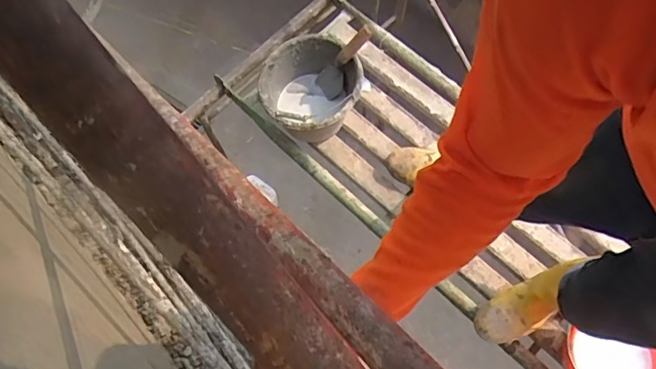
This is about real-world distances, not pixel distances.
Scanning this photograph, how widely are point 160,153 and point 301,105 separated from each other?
145.2 cm

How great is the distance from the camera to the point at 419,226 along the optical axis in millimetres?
494

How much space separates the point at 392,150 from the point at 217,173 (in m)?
1.236

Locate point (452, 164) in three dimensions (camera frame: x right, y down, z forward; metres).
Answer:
(0.114, -0.018, 0.465)

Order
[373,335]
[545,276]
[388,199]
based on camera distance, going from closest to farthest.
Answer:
[373,335], [545,276], [388,199]

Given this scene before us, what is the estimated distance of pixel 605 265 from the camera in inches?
32.56

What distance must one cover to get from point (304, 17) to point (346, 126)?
0.476m

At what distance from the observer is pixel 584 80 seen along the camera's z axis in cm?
26.6

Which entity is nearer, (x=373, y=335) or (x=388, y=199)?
(x=373, y=335)

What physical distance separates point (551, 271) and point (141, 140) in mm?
1260

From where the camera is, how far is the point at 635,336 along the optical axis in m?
0.731

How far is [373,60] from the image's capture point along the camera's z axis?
1.691 metres

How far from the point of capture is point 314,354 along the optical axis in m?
0.126

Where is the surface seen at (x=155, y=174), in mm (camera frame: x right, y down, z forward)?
(-37, -2, 109)

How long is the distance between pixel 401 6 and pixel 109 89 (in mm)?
2654

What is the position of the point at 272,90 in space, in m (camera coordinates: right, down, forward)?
(-0.163, -0.273, 1.483)

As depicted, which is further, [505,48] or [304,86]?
[304,86]

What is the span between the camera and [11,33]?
98 millimetres

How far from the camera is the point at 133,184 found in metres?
0.108

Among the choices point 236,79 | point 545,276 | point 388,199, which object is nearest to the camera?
point 545,276

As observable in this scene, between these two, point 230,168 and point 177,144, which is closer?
point 177,144

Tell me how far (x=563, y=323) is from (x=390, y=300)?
0.992 meters

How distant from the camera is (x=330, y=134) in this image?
1.533 metres
